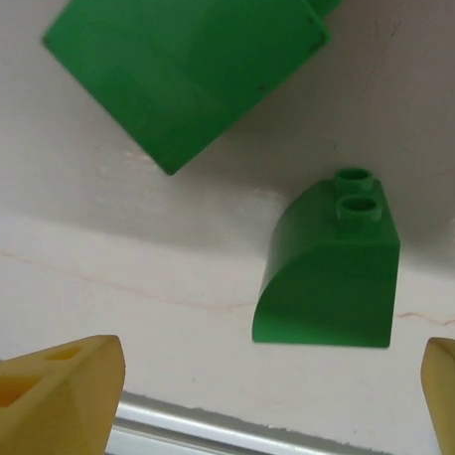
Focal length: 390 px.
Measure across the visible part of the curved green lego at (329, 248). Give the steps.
Actual size ~ 4.2 cm
Edge pixels: (320, 343), (337, 171)
Size in the image = sqrt((337 - 320)**2 + (343 - 171)**2) = 173 px
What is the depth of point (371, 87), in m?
0.092
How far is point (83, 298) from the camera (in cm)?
13.7
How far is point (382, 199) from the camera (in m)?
0.094
